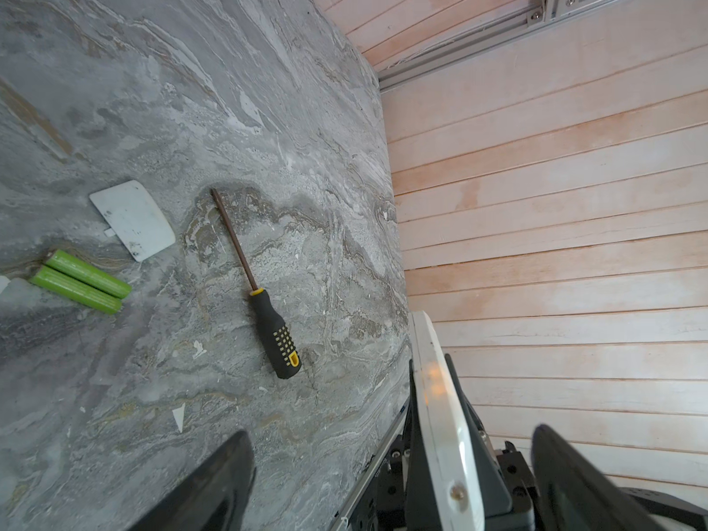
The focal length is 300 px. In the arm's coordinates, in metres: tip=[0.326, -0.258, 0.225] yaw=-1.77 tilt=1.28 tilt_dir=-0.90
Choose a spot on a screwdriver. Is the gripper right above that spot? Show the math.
Screwdriver: pixel (274, 334)
Going straight down, the gripper lands at: (64, 424)
Offset right in the picture ~ 0.132 m
Offset up in the picture ~ 0.068 m
Picture right, in the arm's axes = (cos(yaw), sin(yaw)) = (cos(-1.77), sin(-1.77)) = (-0.198, -0.980)
Picture up, in the arm's axes = (-sin(yaw), cos(yaw)) = (0.980, -0.198)
Move = offset right * picture right + offset up * picture up = 0.132 * (-0.198, -0.980) + 0.068 * (0.980, -0.198) = (0.041, -0.143) m
New position = tip + move = (0.326, -0.258) + (0.041, -0.143) = (0.367, -0.401) m
Length of the move = sqrt(0.041**2 + (-0.143)**2) = 0.149 m
Lined up (within 0.02 m)? 0.149 >= 0.02, so no
